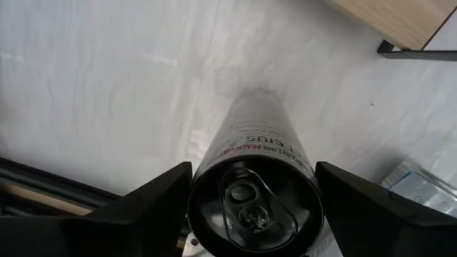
How far off is the can at (255, 186) from the hand's fingertips?
=> 2.2 cm away.
